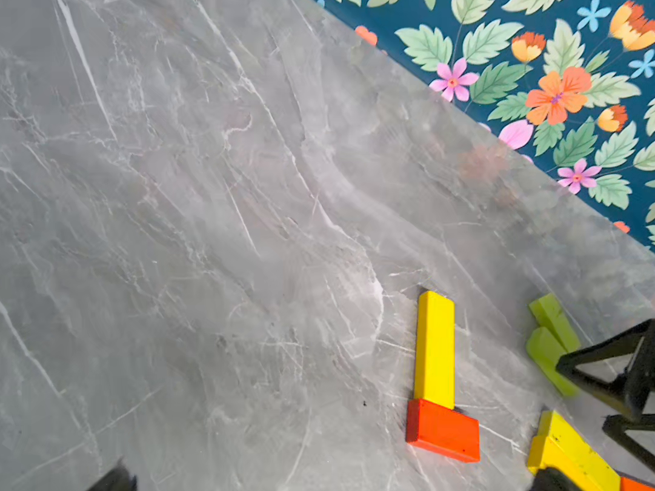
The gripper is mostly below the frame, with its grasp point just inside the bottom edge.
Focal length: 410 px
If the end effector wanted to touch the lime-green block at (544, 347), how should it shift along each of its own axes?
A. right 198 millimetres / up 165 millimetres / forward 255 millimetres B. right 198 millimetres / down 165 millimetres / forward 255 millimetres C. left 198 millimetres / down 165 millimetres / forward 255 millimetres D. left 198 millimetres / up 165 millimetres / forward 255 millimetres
B
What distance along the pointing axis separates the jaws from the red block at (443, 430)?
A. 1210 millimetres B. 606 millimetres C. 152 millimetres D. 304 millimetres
C
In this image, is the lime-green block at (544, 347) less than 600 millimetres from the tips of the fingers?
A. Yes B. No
A
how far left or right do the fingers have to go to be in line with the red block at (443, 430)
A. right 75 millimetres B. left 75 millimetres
A
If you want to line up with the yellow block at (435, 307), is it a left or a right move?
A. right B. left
A
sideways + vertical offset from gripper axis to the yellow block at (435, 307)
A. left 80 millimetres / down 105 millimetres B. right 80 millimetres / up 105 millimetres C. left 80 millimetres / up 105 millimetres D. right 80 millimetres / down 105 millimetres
D
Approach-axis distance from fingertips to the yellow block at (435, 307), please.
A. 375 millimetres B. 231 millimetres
B
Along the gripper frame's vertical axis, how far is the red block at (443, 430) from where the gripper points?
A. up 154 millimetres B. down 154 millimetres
B
